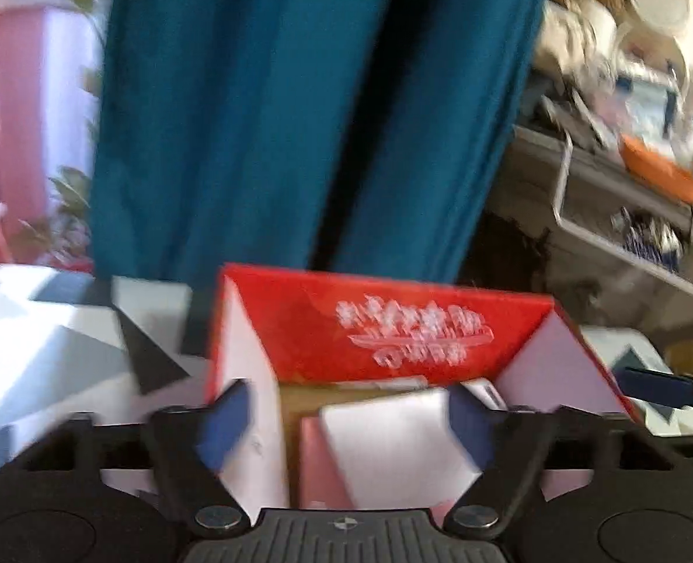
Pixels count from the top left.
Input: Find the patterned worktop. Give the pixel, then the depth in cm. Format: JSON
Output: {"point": [4, 375], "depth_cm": 30.8}
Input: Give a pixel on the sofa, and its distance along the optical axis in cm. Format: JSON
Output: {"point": null, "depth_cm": null}
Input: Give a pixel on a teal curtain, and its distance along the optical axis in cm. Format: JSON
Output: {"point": [330, 83], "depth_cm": 35.6}
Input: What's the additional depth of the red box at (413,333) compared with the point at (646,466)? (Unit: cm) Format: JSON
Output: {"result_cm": 30.3}
